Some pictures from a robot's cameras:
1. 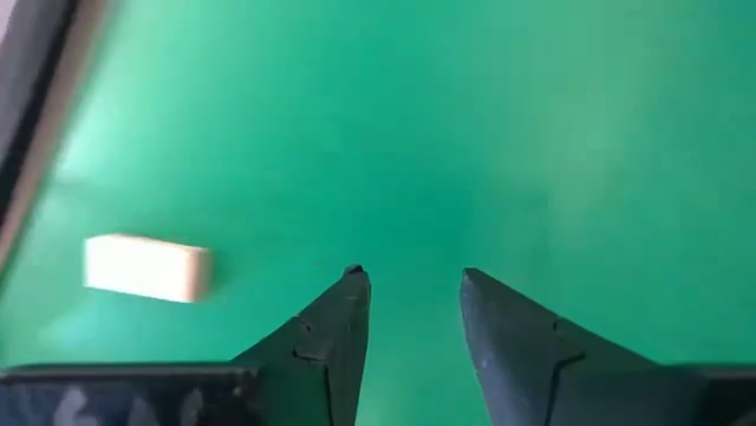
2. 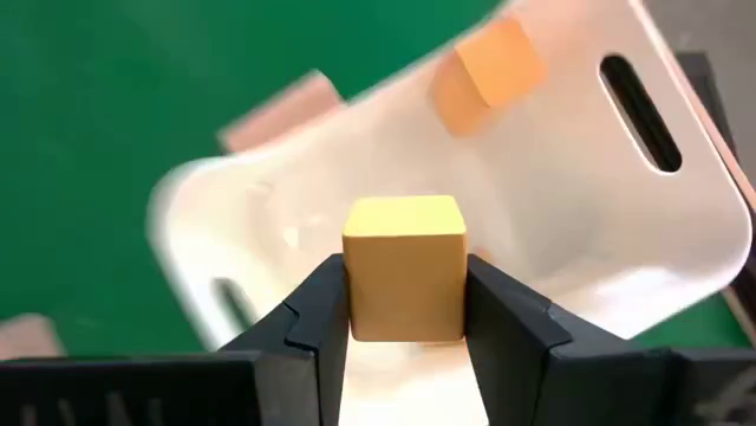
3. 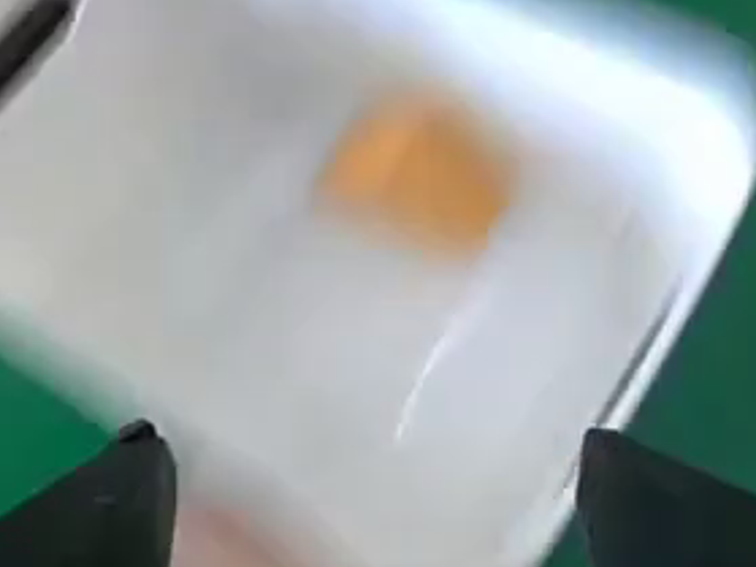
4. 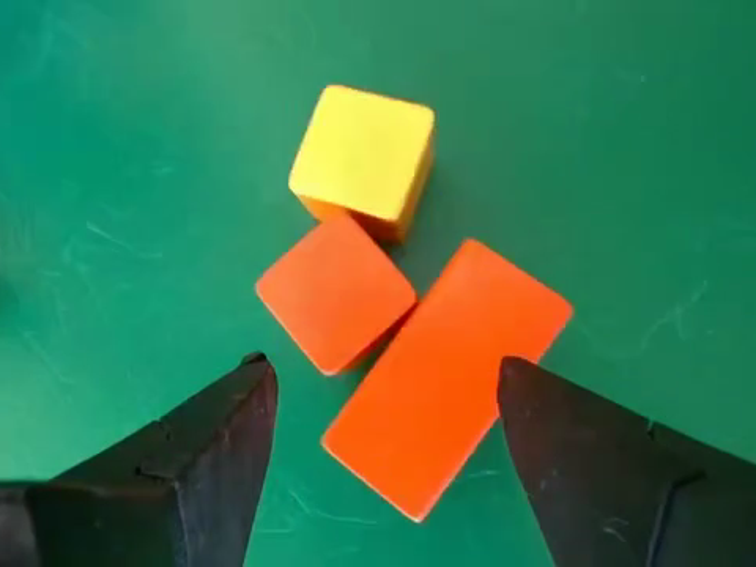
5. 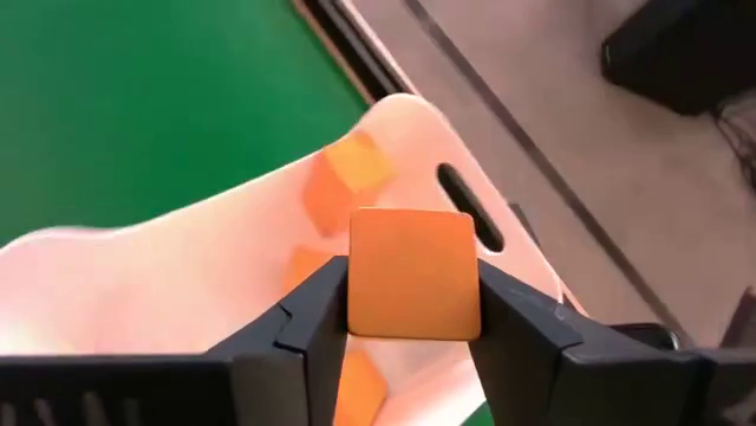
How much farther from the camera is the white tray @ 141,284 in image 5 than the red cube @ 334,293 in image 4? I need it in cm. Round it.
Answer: 6
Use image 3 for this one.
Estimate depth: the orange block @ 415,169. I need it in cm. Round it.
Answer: 25
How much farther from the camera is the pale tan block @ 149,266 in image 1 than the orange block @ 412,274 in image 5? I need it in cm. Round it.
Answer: 14
